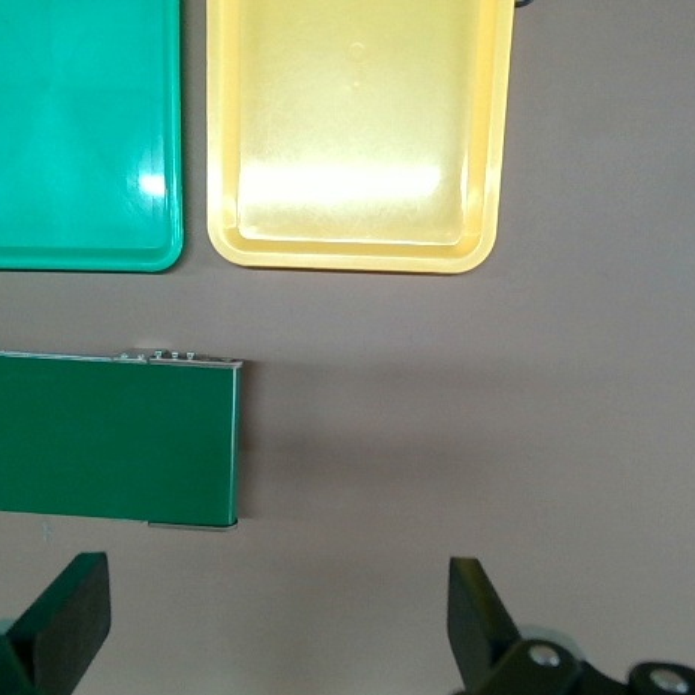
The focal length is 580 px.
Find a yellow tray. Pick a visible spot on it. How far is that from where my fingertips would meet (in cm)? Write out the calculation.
Where the fingertips would meet: pixel (284, 571), depth ~ 16.4 cm
Yellow tray: pixel (356, 111), depth ~ 53.5 cm
Forward = object depth - fingertip depth = 53.5 - 16.4 = 37.1 cm
Right of the fingertips ~ 4.3 cm
Down from the fingertips ~ -29.2 cm
Total distance = sqrt(forward**2 + right**2 + down**2) = sqrt(37.1**2 + 4.3**2 + (-29.2)**2) = 47.4 cm
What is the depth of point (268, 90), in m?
0.534
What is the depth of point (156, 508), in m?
0.534
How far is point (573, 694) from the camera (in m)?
0.095
